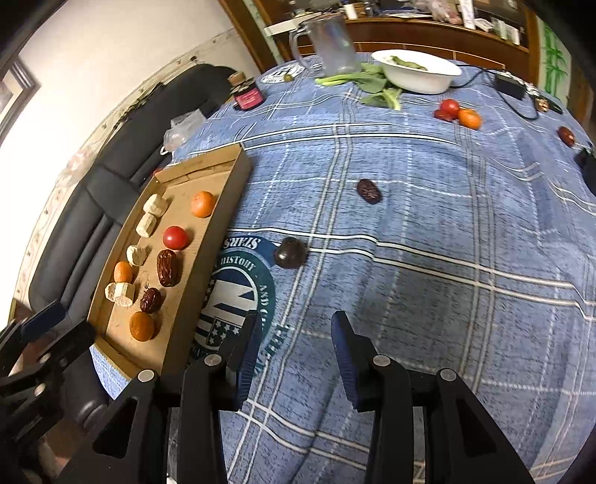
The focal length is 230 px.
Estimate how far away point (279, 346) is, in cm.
17.1
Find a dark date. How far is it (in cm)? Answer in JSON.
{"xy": [369, 191], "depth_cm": 19.5}
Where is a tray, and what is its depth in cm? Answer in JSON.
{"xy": [227, 209], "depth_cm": 24.6}
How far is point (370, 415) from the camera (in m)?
0.124
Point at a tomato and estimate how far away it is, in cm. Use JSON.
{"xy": [449, 109], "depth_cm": 20.5}
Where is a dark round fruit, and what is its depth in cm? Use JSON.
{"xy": [291, 253], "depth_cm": 18.9}
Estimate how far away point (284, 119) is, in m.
0.296
